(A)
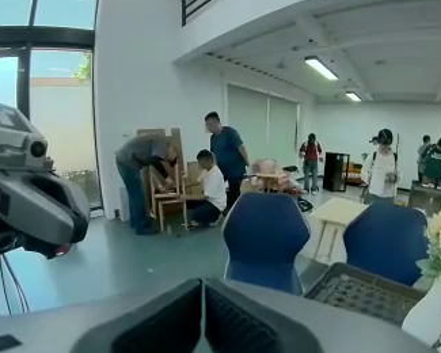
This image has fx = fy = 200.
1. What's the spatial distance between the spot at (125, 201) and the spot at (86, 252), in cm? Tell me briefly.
Approximately 98 centimetres.
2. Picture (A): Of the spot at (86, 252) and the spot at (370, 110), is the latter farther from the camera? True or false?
true
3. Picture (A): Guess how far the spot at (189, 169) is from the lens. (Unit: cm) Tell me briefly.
329 centimetres from the camera.
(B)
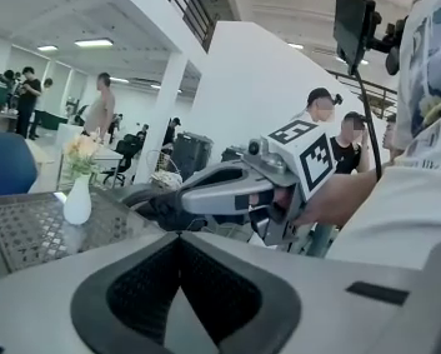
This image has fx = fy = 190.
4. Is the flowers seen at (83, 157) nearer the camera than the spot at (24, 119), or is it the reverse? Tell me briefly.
The flowers seen at (83, 157), by the look of it.
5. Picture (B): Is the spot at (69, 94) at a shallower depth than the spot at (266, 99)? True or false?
false
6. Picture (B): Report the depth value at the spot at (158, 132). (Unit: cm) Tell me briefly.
297 centimetres from the camera.
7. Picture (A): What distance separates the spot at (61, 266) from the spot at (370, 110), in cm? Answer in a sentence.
It's about 702 centimetres.
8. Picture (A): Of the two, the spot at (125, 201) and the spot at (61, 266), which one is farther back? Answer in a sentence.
It would be the spot at (125, 201).
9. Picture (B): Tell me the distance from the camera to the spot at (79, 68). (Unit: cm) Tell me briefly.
379 centimetres from the camera.
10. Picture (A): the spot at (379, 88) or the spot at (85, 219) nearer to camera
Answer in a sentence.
It's the spot at (85, 219).
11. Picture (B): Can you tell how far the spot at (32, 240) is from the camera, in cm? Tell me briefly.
Around 41 centimetres.
